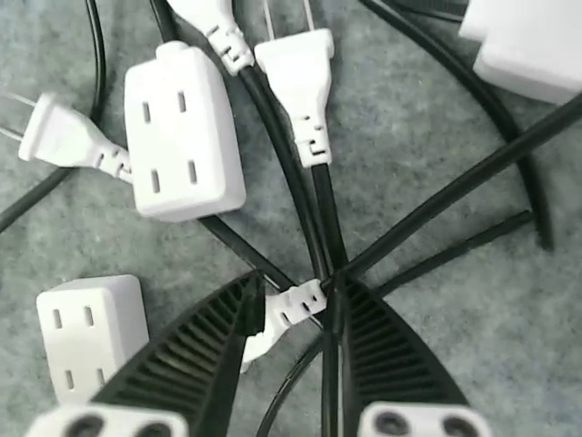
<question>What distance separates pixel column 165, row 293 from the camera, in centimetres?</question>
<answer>It's about 16.5 cm away.</answer>
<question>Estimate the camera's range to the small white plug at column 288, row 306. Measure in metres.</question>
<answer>Estimated at 0.145 m.</answer>
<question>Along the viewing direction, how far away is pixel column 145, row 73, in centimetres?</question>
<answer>Its depth is about 13.2 cm.</answer>
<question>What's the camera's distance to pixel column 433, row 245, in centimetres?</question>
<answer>It's about 14.0 cm away.</answer>
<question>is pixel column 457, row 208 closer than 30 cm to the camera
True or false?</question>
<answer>True.</answer>
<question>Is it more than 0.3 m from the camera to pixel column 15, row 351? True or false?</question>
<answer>False.</answer>
